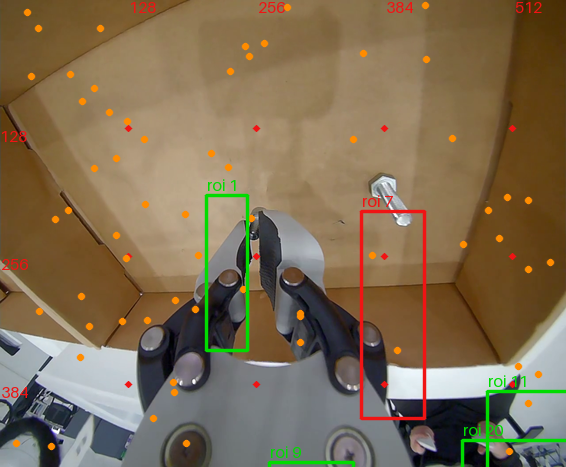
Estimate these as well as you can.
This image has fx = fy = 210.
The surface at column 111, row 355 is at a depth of twenty-seven centimetres.
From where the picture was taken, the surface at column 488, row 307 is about twelve centimetres away.
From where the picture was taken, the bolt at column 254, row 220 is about thirteen centimetres away.
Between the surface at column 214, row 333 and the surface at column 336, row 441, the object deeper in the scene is the surface at column 214, row 333.
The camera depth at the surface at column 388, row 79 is nine centimetres.
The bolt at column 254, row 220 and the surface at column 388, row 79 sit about ten centimetres from each other.
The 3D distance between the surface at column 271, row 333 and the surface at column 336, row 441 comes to twelve centimetres.
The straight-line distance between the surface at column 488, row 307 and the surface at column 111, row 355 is thirty-nine centimetres.
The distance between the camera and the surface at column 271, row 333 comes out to sixteen centimetres.
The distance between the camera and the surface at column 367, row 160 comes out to twelve centimetres.
